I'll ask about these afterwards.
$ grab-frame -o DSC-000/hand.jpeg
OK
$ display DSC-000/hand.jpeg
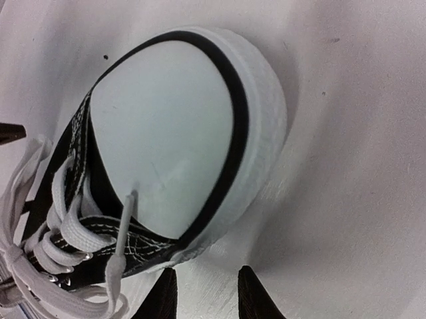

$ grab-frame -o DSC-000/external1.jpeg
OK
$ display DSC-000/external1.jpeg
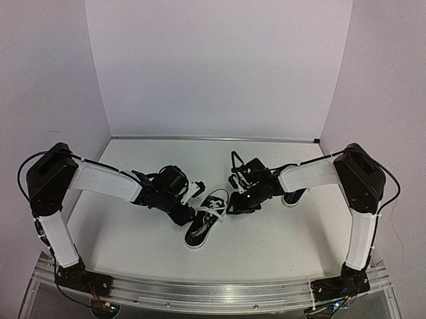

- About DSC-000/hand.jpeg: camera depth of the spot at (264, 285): 93 mm
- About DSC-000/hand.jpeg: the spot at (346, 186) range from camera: 78 mm
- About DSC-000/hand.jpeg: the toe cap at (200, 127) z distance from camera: 65 mm
